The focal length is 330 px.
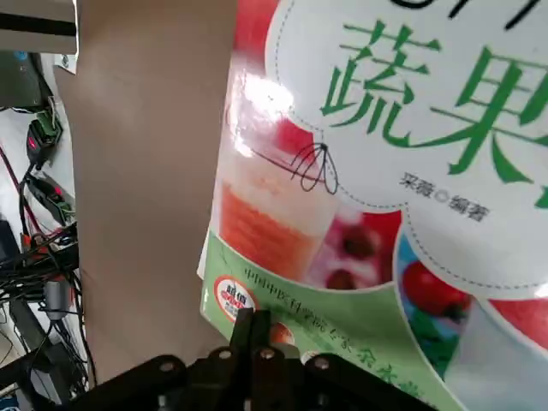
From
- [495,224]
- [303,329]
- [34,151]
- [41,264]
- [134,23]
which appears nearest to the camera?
[495,224]

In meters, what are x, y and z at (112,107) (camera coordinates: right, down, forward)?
(-0.133, -0.082, 0.270)

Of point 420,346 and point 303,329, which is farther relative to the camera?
point 303,329

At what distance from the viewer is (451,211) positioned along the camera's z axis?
9.3 centimetres

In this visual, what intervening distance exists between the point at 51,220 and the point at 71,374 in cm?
30.9

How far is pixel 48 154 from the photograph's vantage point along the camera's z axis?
1.289 feet

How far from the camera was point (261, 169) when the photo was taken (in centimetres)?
13.0

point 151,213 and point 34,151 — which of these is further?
point 34,151

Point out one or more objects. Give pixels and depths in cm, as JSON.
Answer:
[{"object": "book", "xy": [385, 170], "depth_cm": 10.1}]

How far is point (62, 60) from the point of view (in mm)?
285

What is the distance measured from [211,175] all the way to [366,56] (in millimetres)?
148

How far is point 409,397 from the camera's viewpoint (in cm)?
8.6

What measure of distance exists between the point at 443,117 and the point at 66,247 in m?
0.470

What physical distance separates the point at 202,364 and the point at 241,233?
59mm

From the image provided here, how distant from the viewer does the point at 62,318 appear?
542 millimetres

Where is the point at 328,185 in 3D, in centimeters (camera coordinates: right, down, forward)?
(1.8, -0.7, 11.4)

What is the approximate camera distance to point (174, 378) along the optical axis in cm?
9.9

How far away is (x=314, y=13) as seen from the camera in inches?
3.93
